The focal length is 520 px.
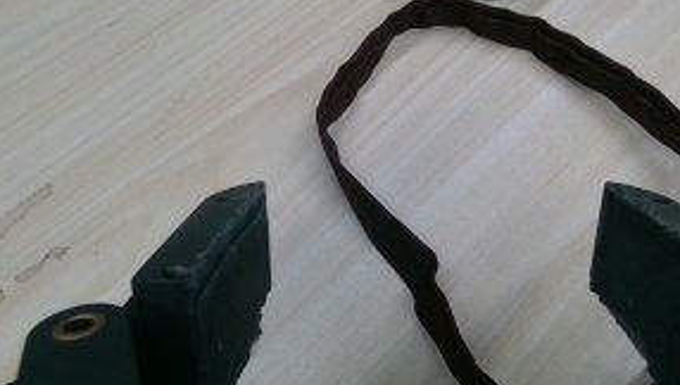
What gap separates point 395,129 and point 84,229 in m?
0.111

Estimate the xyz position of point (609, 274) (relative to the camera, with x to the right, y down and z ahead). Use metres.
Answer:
(0.050, 0.015, 0.091)

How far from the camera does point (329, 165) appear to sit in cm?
17.6

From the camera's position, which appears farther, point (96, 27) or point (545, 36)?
point (96, 27)

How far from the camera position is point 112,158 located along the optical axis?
7.62 inches

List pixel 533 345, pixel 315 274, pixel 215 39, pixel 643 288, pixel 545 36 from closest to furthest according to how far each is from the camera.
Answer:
pixel 643 288 < pixel 533 345 < pixel 315 274 < pixel 545 36 < pixel 215 39

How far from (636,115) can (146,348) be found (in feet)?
0.531

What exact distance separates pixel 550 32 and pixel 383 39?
6.2 centimetres

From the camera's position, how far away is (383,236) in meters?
0.159

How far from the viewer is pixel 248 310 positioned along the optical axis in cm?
9.1

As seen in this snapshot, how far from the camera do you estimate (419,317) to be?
0.147m

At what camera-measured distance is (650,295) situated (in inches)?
3.11

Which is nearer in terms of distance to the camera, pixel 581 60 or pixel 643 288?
pixel 643 288

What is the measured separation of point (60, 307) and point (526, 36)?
182 mm

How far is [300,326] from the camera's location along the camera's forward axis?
153 millimetres

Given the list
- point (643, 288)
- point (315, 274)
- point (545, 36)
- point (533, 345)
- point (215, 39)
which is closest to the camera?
point (643, 288)

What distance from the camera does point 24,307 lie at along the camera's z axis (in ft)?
0.565

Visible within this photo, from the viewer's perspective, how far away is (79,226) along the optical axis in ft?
0.599

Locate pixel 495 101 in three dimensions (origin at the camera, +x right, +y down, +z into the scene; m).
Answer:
(0.055, -0.032, 0.176)

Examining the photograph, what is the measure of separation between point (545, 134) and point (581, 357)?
0.072 meters

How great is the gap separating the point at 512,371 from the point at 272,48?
145 millimetres

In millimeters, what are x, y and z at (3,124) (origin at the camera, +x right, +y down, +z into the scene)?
(-130, -26, 211)

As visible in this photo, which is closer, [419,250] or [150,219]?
[419,250]
